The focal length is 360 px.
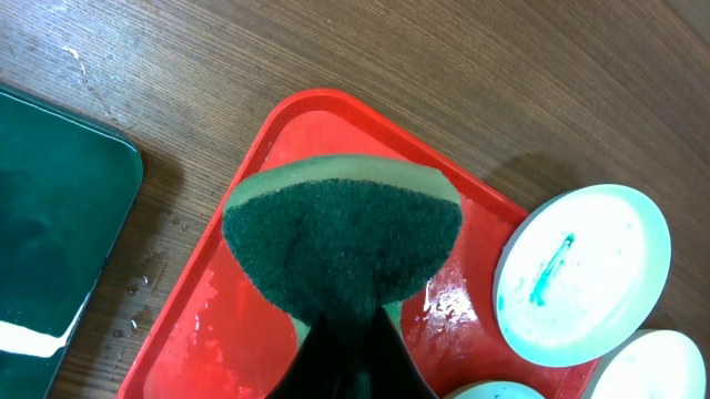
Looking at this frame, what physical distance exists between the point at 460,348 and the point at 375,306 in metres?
0.293

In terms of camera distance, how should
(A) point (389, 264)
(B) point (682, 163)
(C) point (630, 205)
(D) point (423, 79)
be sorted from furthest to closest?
1. (B) point (682, 163)
2. (C) point (630, 205)
3. (D) point (423, 79)
4. (A) point (389, 264)

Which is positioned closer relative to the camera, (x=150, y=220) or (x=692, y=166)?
(x=150, y=220)

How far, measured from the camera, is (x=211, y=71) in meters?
0.254

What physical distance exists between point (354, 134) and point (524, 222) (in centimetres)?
16.9

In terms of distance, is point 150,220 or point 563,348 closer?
point 150,220

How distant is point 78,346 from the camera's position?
0.819ft

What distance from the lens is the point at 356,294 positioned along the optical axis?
0.280ft

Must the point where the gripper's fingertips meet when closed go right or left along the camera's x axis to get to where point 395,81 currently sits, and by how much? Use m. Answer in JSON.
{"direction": "right", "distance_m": 0.033}

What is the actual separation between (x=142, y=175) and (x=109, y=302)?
0.094 meters

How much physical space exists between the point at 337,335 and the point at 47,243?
0.813 feet

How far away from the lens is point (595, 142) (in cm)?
36.1

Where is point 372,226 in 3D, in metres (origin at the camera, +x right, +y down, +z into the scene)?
(0.004, 0.006, 0.083)

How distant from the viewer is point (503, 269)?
31.7 centimetres

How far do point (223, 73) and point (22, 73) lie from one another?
4.71 inches

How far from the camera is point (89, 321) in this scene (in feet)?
0.820

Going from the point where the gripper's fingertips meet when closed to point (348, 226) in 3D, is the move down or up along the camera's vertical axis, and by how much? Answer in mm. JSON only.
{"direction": "up", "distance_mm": 28}

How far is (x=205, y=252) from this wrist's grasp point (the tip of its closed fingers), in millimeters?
196

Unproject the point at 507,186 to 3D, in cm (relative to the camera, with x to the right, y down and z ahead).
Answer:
(14.2, -1.3, 33.7)

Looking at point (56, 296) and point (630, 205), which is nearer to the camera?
point (56, 296)

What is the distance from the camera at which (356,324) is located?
0.281 ft

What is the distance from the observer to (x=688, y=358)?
0.419 metres

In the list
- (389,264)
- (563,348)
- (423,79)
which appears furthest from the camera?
(563,348)

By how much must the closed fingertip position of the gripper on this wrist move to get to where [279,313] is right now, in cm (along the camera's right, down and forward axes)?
(-6.0, 5.6, 19.2)

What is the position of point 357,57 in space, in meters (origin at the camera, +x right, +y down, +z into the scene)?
(0.002, -0.113, 0.283)

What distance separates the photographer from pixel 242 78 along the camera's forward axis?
0.261 m
